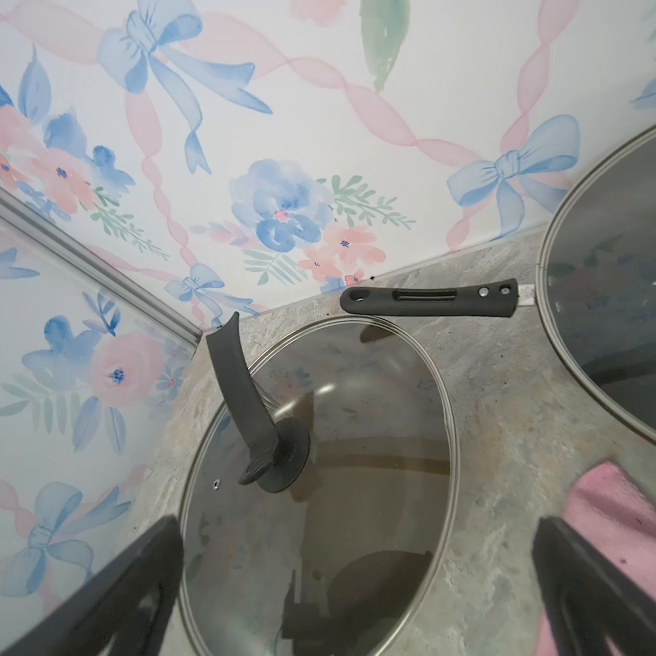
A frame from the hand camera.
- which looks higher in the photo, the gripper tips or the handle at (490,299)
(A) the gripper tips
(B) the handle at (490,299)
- (B) the handle at (490,299)
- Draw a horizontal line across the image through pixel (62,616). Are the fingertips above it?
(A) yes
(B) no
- (A) yes
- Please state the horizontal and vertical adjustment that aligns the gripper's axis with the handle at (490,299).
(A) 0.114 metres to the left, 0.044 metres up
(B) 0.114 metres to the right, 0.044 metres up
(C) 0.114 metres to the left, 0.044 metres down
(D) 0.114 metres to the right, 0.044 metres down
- (D) 0.114 metres to the right, 0.044 metres down
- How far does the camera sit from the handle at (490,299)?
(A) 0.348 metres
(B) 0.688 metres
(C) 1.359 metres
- (A) 0.348 metres
